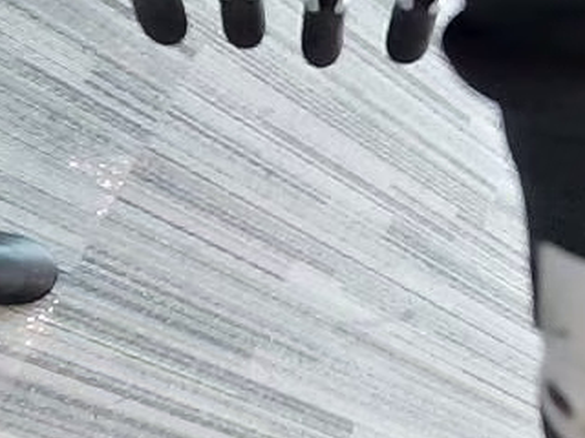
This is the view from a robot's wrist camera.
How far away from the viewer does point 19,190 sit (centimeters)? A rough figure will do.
The camera is 53 centimeters from point 19,190.
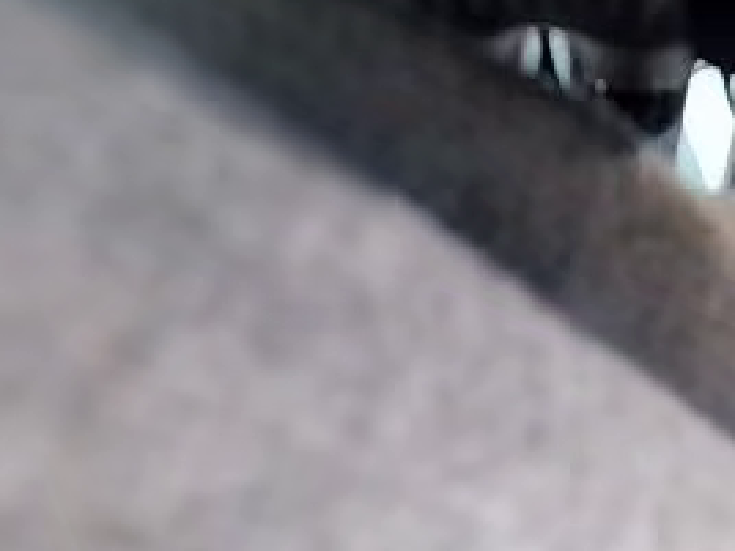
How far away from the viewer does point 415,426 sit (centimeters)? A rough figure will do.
The camera is 7 centimeters from point 415,426.
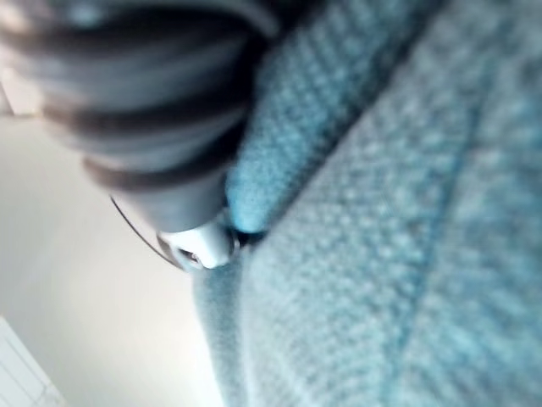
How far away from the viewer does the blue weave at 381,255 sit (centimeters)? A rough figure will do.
The camera is 5 centimeters from the blue weave at 381,255.
